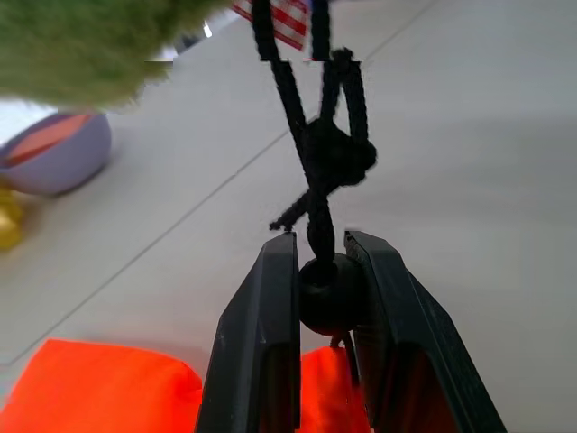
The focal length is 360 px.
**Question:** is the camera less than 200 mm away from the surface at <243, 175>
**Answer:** no

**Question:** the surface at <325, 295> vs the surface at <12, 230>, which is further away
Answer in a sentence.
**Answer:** Of the surface at <325, 295> and the surface at <12, 230>, the camera is farther from the surface at <12, 230>.

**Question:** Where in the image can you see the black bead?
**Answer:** <329, 293>

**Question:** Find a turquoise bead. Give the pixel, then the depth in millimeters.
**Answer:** I don't see the turquoise bead anywhere in the frame.

